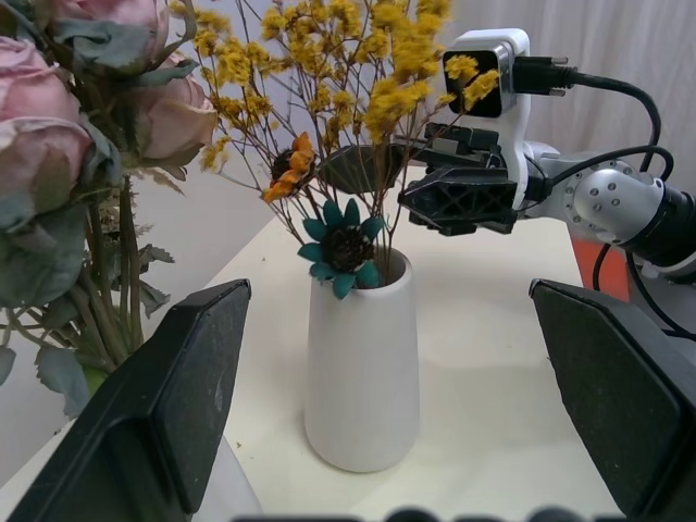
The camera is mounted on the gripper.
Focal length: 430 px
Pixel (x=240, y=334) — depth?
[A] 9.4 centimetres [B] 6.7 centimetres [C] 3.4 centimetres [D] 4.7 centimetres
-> A
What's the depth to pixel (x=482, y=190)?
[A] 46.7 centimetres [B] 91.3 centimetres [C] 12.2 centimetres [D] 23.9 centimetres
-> D
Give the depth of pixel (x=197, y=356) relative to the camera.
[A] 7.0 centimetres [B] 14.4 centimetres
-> A
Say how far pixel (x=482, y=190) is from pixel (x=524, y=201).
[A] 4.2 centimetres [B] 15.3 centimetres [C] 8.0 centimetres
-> C
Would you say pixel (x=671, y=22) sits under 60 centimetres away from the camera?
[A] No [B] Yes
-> A
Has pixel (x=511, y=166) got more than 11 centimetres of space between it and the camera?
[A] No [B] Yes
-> B
